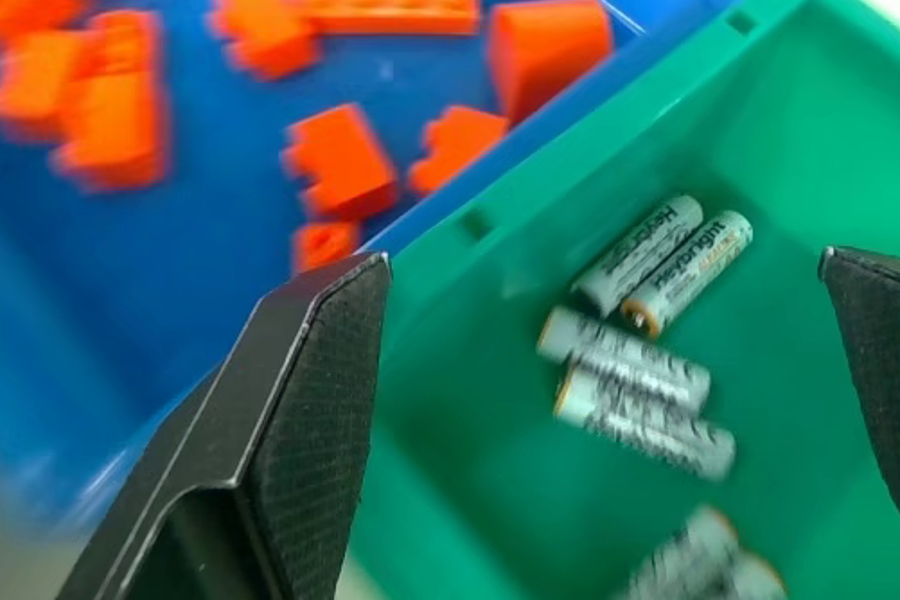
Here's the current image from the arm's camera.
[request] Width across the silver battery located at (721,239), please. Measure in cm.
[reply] 1.3 cm
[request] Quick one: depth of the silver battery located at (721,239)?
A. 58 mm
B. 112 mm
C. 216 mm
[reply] C
